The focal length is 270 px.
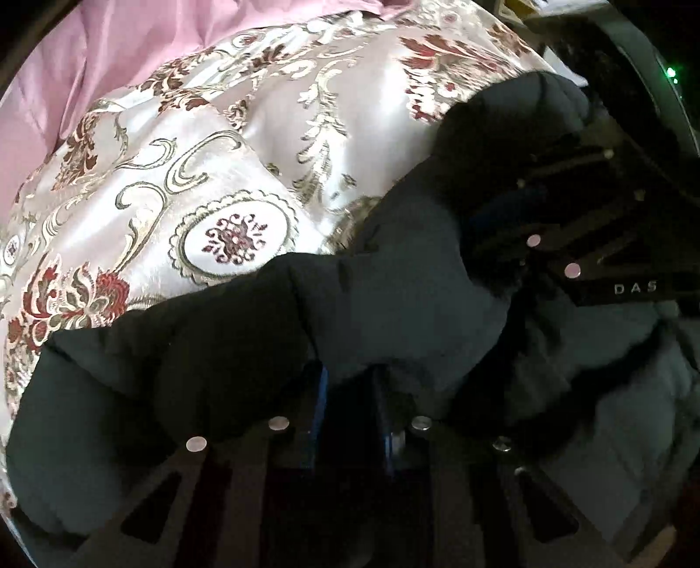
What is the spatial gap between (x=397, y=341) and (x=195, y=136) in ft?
0.649

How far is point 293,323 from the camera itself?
0.106 meters

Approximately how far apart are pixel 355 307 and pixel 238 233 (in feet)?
0.275

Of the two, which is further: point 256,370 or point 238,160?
point 238,160

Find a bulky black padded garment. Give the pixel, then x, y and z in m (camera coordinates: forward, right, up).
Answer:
[394,306], at (0.117, 0.021, -0.001)

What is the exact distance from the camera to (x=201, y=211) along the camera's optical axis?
0.453ft

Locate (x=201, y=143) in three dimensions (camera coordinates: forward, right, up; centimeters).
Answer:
(14.9, -10.4, 11.6)

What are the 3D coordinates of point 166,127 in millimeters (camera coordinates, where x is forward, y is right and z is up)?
(145, -144, 141)

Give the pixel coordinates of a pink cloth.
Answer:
(88, 66)

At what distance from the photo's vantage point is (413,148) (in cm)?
15.5

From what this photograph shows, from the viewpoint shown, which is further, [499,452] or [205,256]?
[205,256]

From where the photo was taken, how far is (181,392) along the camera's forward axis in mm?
90

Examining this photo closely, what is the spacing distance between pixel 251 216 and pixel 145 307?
81 mm

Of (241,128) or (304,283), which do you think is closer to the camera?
(304,283)

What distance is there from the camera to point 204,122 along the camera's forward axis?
153mm

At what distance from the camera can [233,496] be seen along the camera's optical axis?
0.156 feet

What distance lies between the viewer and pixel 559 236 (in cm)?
8.9

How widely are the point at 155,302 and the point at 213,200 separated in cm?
7.0

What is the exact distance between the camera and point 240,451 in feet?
0.217
